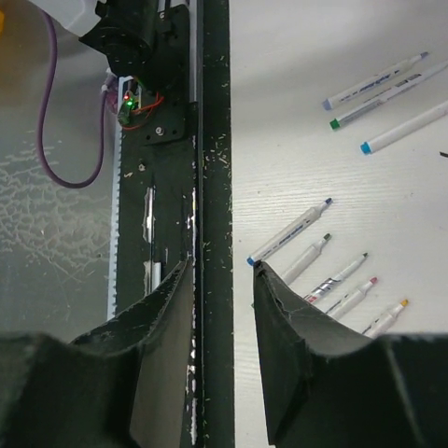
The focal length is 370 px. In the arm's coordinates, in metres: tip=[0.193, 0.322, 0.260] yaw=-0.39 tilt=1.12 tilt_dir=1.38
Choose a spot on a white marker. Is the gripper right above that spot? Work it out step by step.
White marker: pixel (405, 65)
Spot straight below the gripper: (315, 283)
Error right in the image ≈ 0.105 m
Error up in the image ≈ 0.221 m
Image right, in the arm's axes = (cos(yaw), sin(yaw)) = (cos(-0.39), sin(-0.39)) = (0.925, -0.380)
Image up, in the arm's axes = (-sin(yaw), cos(yaw)) = (0.380, 0.925)
Move = error right · image right + error up · image up = 0.105 · (0.925, -0.380) + 0.221 · (0.380, 0.925) = (0.181, 0.165) m
Target = tip + move = (0.193, 0.322) + (0.181, 0.165) = (0.374, 0.487) m
Length of the move = √(0.181² + 0.165²) = 0.245 m
Lined up (within 0.02 m)? 0.245 ≥ 0.02, so no
